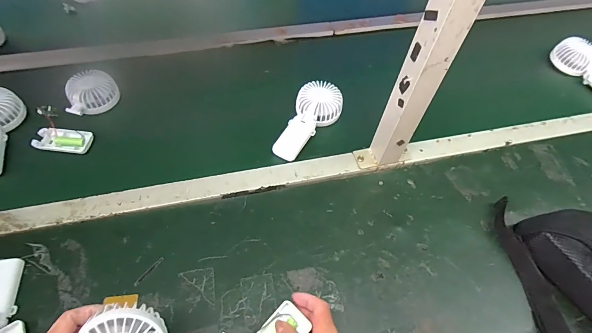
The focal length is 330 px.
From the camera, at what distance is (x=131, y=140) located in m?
0.638

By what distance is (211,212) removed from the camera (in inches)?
20.34

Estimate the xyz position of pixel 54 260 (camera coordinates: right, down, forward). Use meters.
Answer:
(-0.345, 0.134, 0.453)

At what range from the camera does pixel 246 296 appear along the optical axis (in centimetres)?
44.8

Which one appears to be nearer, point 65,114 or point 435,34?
point 435,34

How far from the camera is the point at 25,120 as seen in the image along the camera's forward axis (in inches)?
23.35

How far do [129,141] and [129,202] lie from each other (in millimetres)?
175

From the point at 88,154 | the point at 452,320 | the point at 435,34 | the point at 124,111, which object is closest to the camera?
the point at 435,34

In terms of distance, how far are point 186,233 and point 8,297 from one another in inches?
9.27

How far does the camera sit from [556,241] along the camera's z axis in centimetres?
47.9

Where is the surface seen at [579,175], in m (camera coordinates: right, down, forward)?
(0.492, 0.018, 0.600)

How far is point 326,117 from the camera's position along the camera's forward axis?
0.630 m

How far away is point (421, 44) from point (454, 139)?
274 mm

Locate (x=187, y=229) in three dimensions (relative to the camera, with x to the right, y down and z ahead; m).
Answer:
(-0.164, 0.096, 0.491)

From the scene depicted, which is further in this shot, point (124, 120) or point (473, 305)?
point (124, 120)

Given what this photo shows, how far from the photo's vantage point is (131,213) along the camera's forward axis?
1.658 feet

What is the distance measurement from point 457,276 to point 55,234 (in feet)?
1.958

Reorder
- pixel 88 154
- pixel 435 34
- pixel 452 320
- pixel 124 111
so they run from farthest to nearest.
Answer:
1. pixel 124 111
2. pixel 88 154
3. pixel 452 320
4. pixel 435 34

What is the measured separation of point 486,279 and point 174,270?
44.9 cm

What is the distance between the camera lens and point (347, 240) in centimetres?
50.8

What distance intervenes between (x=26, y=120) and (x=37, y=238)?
0.251 m

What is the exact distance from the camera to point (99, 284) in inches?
17.40
